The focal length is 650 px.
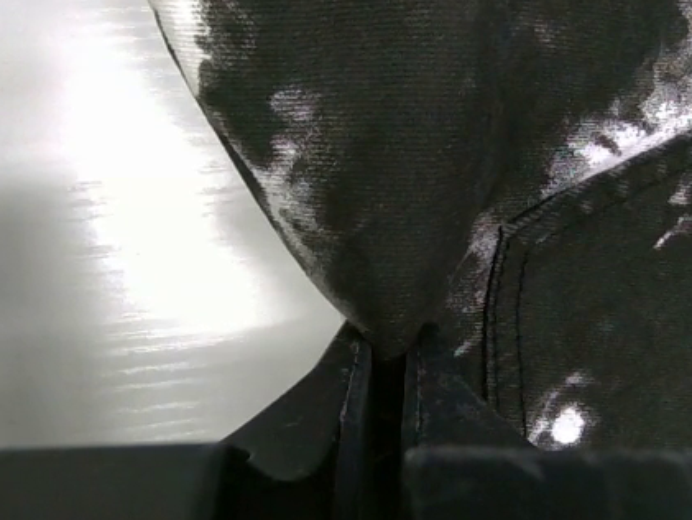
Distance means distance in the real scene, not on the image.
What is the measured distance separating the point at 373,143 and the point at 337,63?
1.5 cm

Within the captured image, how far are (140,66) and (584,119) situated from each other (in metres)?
0.105

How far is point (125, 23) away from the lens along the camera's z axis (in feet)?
0.514

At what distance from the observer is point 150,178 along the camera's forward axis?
0.524 feet

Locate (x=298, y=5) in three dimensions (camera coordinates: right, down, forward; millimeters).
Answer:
(-8, -41, 106)

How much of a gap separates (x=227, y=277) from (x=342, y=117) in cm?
6.6

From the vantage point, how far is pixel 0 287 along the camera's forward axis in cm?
15.8

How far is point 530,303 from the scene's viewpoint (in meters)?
0.149

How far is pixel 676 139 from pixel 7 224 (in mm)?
159

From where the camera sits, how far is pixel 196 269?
0.162m

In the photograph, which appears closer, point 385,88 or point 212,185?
point 385,88

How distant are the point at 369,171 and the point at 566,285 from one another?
6.5 centimetres

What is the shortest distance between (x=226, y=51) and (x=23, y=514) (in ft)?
0.285

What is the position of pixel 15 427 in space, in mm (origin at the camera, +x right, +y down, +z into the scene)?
(-78, 40, 162)

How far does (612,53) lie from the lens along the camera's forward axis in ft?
0.468

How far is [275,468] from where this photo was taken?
2.91 inches

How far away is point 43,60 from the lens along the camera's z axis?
0.155 metres

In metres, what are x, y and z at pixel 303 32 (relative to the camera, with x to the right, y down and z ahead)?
(-0.007, -0.037, 0.108)

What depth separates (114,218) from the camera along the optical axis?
160 millimetres

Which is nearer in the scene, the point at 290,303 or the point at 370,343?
the point at 370,343
